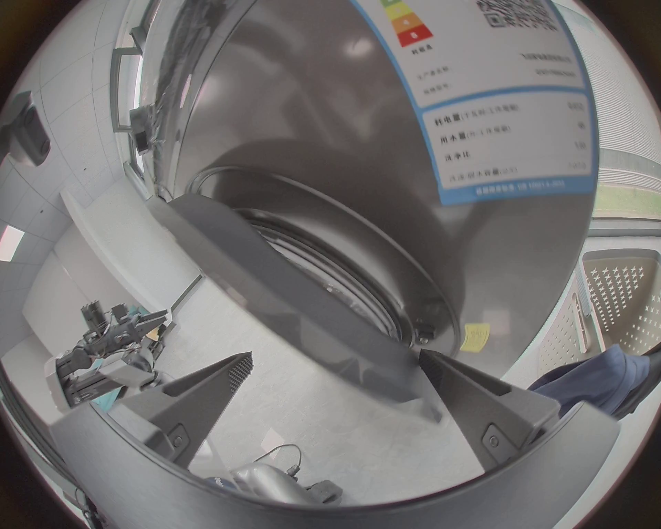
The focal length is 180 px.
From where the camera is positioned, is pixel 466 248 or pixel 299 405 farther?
pixel 299 405

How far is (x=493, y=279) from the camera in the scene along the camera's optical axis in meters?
0.070

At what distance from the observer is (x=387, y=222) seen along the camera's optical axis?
0.081 m

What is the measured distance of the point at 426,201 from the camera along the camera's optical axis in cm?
6.4

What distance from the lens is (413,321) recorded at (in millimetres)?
146

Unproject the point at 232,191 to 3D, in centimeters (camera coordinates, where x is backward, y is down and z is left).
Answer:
(-12.7, -5.9, 7.9)

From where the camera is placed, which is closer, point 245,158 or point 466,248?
point 466,248

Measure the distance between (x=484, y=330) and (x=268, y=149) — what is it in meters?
0.177

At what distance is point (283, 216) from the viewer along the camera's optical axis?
0.124m

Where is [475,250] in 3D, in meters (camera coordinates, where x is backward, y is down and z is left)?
(-0.066, -0.006, -0.064)

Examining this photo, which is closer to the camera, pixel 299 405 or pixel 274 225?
pixel 274 225

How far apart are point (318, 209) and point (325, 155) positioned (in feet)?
0.114

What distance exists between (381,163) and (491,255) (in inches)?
2.43

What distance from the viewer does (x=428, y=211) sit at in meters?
0.066

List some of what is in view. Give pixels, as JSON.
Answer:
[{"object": "label", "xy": [496, 104]}]

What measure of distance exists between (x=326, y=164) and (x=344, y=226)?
0.037 m

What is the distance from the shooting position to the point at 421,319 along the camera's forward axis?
136 mm

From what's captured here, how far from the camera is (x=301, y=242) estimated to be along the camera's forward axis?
14.0cm
